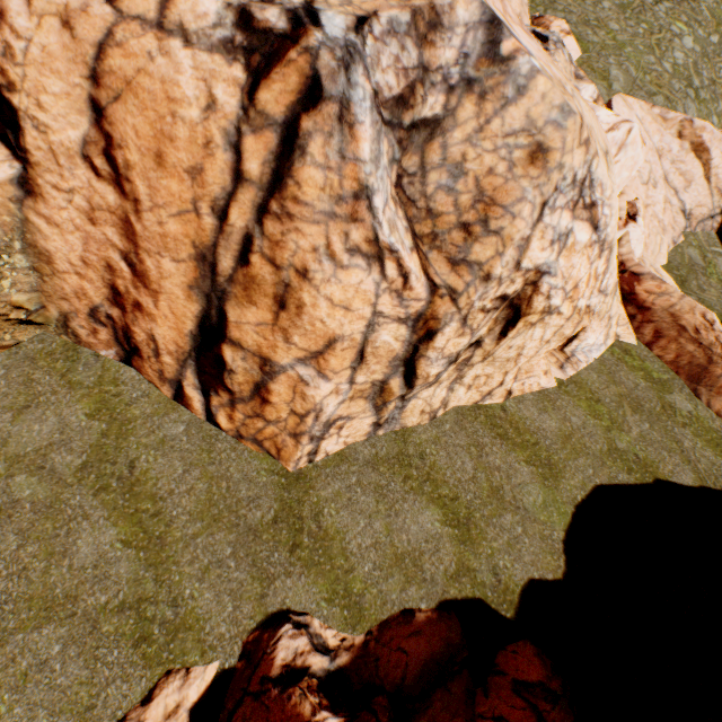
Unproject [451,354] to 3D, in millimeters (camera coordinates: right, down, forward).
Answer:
(2011, -137, 7992)

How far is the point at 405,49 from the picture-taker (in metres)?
6.10

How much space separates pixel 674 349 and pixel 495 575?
35.0 ft

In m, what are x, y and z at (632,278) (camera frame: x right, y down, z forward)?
(10.20, -3.12, 13.58)

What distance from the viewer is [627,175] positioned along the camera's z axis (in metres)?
13.2

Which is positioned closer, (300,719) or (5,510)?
(300,719)

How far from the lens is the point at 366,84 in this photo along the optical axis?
579 centimetres

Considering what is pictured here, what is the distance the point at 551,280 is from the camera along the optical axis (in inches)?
309

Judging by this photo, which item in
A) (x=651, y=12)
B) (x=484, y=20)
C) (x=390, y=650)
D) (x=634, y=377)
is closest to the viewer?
(x=484, y=20)

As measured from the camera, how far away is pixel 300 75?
5.54 metres

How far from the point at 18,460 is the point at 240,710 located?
21.9 feet

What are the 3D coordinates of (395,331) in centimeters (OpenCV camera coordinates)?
(71, -62, 749)

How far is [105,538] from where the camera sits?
7277 millimetres

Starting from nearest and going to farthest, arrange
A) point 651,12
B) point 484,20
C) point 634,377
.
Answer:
1. point 484,20
2. point 634,377
3. point 651,12

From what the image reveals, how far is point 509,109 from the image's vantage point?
6.58 meters

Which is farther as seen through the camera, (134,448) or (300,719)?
(134,448)

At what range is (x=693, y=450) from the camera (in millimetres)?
11188

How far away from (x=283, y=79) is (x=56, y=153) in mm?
4596

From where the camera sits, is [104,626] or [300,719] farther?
[104,626]

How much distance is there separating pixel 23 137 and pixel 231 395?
241 inches

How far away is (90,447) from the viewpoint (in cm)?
805

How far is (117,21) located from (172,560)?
31.6ft

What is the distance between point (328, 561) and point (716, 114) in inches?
1201
